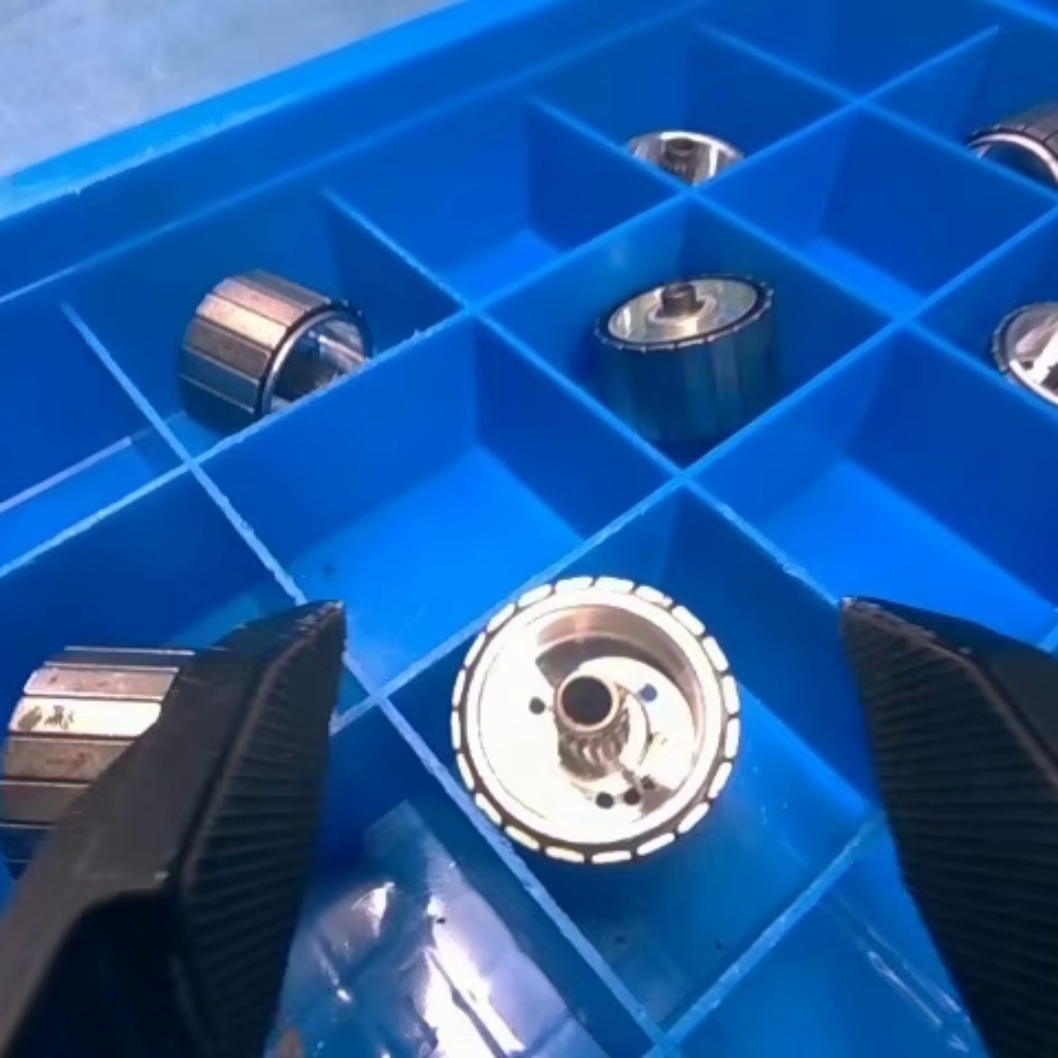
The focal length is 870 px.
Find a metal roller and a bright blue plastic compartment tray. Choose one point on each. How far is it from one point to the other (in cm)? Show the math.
Metal roller: at (596, 704), depth ≈ 12.4 cm
Bright blue plastic compartment tray: at (31, 501), depth ≈ 17.5 cm
Gap across the image ≈ 11.2 cm
Depth gap = 17.5 − 12.4 = 5.1 cm
Straight-line distance = √(gap across the image² + depth gap²) = √(11.2² + 5.1²) = 12.3 cm
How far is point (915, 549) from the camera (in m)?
0.174
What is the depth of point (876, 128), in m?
0.199
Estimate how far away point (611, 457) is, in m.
0.153
